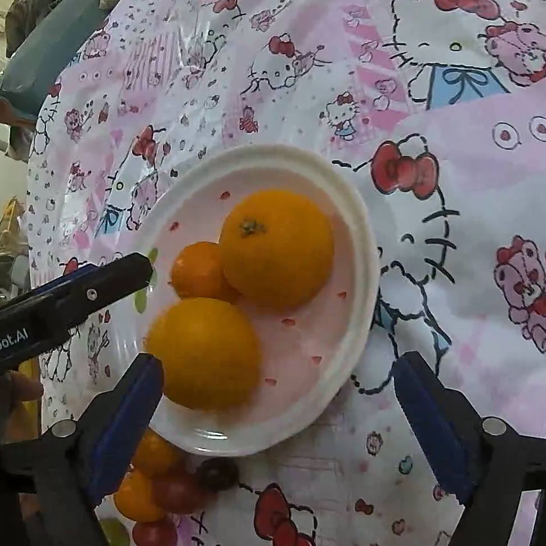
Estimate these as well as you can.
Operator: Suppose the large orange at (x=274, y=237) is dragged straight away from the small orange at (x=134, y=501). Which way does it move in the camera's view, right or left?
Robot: right
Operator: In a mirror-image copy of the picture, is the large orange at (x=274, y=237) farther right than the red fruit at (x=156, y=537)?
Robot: no
